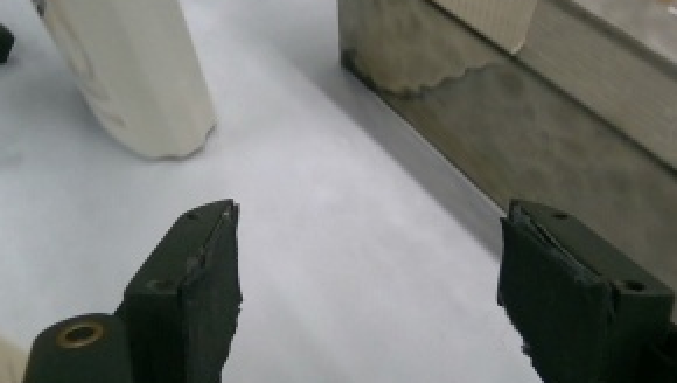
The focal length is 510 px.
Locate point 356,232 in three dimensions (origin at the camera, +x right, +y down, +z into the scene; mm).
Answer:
(8, 19, 230)

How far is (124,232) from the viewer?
0.233m

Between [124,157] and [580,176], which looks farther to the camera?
[124,157]

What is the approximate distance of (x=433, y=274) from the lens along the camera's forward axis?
218mm

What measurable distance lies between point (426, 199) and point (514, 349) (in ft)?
0.252

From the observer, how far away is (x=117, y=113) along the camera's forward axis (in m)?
0.232

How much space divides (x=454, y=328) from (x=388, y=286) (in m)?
0.031

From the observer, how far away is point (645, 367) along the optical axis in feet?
0.234

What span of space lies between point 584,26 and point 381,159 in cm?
15.9

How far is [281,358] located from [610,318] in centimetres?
14.9

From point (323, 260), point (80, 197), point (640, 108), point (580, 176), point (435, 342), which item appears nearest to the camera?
point (580, 176)

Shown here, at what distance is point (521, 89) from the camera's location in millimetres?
183

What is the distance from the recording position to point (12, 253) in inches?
8.98

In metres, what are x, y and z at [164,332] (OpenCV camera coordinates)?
(-0.024, 0.020, 0.069)

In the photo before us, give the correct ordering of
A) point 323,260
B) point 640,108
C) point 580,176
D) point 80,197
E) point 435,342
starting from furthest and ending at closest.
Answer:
1. point 640,108
2. point 80,197
3. point 323,260
4. point 435,342
5. point 580,176

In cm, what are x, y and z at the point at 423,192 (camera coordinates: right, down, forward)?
(4.0, 0.1, 24.2)

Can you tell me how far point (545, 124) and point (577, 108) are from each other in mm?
16

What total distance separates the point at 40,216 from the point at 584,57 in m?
0.301

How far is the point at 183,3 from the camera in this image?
0.334 meters

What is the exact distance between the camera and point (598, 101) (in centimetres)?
27.2

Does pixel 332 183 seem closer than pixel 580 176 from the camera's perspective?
No

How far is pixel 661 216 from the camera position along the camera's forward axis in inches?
6.28

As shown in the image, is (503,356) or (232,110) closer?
(503,356)
